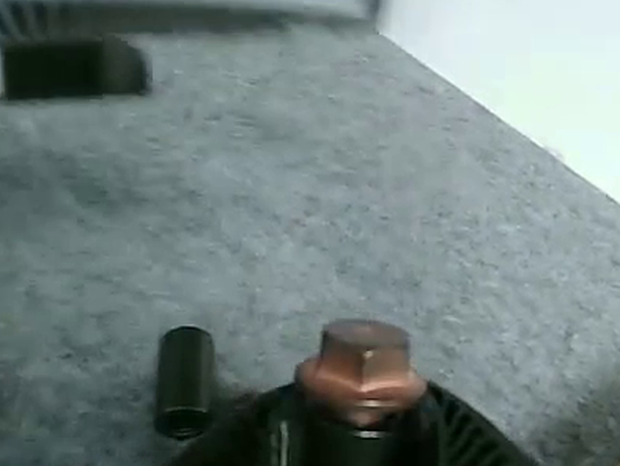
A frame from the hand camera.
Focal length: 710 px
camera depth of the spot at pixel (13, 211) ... 28.2 centimeters
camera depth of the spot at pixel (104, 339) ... 24.9 centimeters
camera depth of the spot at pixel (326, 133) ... 39.8 centimeters
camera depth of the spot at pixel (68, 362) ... 23.8 centimeters
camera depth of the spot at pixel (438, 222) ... 36.6 centimeters
